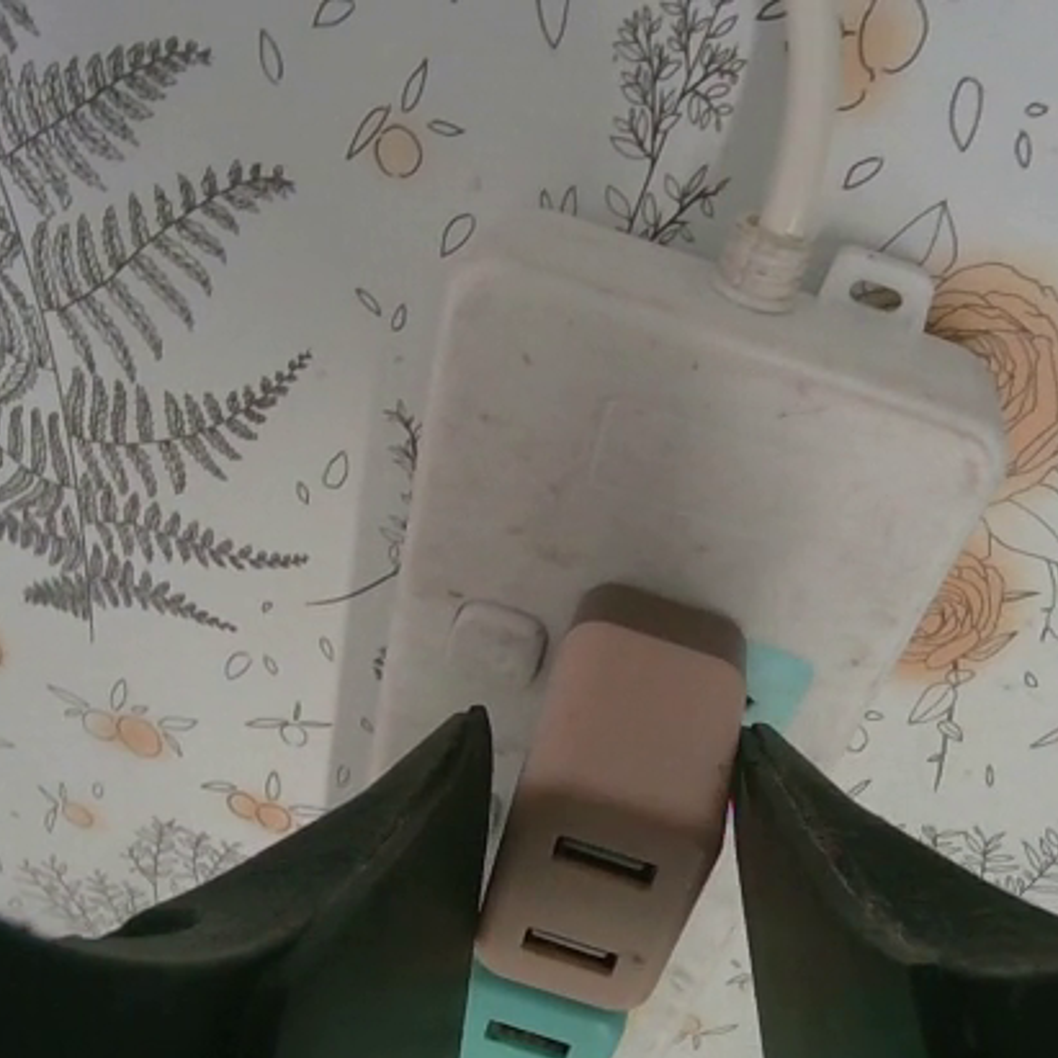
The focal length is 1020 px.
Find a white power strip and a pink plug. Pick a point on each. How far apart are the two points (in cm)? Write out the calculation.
White power strip: at (670, 413), depth ≈ 13.5 cm
Pink plug: at (616, 796), depth ≈ 12.4 cm
Offset in the image plane ≈ 5.0 cm
Depth offset = 13.5 - 12.4 = 1.1 cm
Total distance = √(offset in the image plane² + depth offset²) = √(5.0² + 1.1²) = 5.1 cm
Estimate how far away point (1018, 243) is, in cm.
14.3
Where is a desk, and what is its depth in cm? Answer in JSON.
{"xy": [78, 284], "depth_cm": 17.3}
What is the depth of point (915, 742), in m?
0.200
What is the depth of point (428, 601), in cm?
16.1
